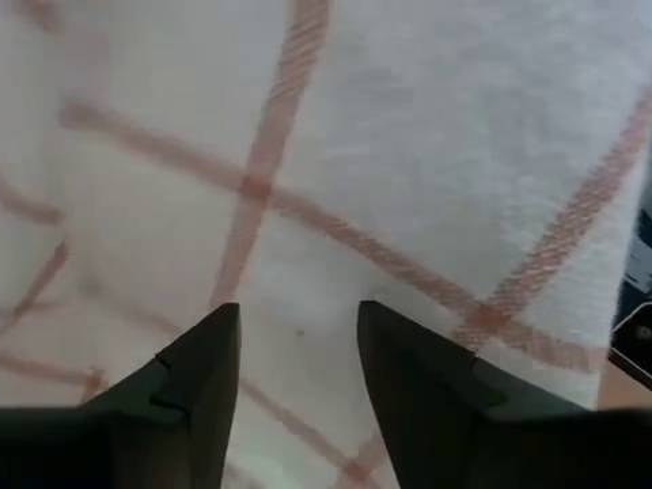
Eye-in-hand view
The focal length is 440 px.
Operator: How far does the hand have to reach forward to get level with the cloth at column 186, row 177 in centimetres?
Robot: 4.2cm
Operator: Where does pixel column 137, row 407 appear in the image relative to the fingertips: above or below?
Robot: Below
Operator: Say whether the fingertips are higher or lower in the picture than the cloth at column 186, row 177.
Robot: Lower
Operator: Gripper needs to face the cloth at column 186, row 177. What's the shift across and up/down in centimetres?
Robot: Left: 3.5cm, up: 2.9cm
